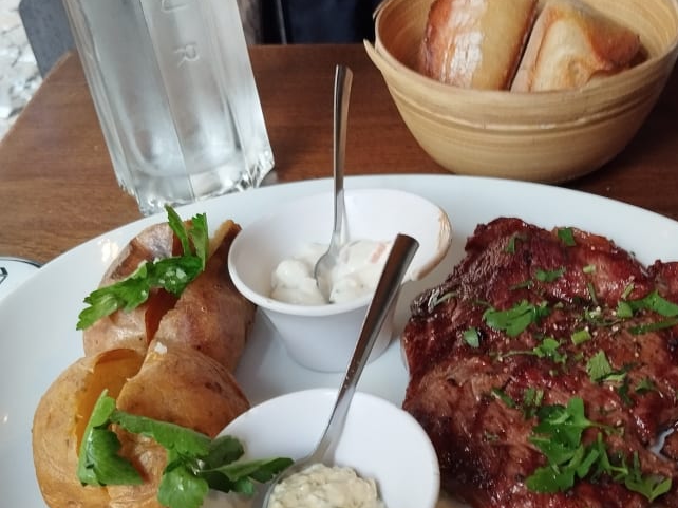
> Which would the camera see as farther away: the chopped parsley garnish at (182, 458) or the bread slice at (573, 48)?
the bread slice
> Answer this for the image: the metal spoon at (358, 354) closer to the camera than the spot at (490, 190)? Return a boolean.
true
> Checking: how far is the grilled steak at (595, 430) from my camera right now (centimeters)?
approximately 44.6 cm
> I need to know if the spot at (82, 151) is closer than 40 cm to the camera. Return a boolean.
false
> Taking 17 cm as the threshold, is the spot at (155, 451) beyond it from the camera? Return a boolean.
true
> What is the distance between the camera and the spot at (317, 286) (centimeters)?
approximately 49.6 cm
